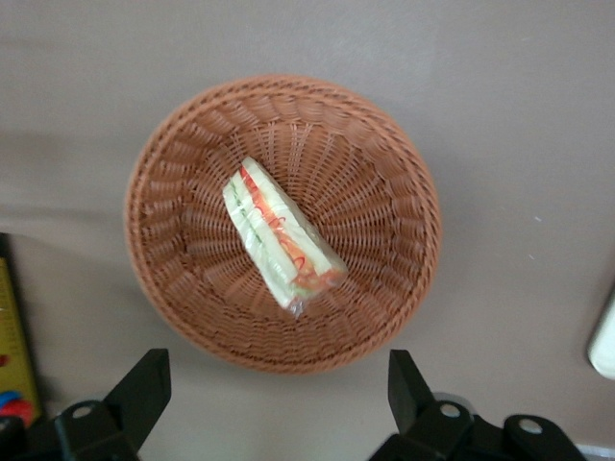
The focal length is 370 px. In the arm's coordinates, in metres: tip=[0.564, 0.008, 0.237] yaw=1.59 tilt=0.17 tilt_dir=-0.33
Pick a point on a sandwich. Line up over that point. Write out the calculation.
Sandwich: at (282, 238)
Spot straight below the gripper: (303, 247)
Gap right in the picture ≈ -0.018 m
Gap up in the picture ≈ 0.003 m
Picture right, in the arm's axes = (cos(yaw), sin(yaw)) = (cos(1.59), sin(1.59)) = (-0.019, 1.000)
Picture up, in the arm's axes = (-sin(yaw), cos(yaw)) = (-1.000, -0.019)
Move = gap right * picture right + gap up * picture up = -0.018 * (-0.019, 1.000) + 0.003 * (-1.000, -0.019) = (-0.003, -0.018) m
Target = tip + move = (0.564, 0.008) + (-0.003, -0.018) = (0.561, -0.010) m
Distance to move = sqrt((-0.003)^2 + (-0.018)^2) = 0.018 m
Lined up before the move (within 0.02 m)? 0.018 < 0.02, so yes
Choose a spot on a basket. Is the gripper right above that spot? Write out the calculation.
Basket: at (193, 316)
Spot straight below the gripper: (303, 247)
Gap right in the picture ≈ -0.123 m
Gap up in the picture ≈ -0.104 m
Picture right, in the arm's axes = (cos(yaw), sin(yaw)) = (cos(1.59), sin(1.59)) = (-0.019, 1.000)
Picture up, in the arm's axes = (-sin(yaw), cos(yaw)) = (-1.000, -0.019)
Move = gap right * picture right + gap up * picture up = -0.123 * (-0.019, 1.000) + (-0.104) * (-1.000, -0.019) = (0.106, -0.121) m
Target = tip + move = (0.564, 0.008) + (0.106, -0.121) = (0.670, -0.113) m
Distance to move = sqrt(0.106^2 + (-0.121)^2) = 0.161 m
Lined up (within 0.02 m)? 0.161 >= 0.02, so no
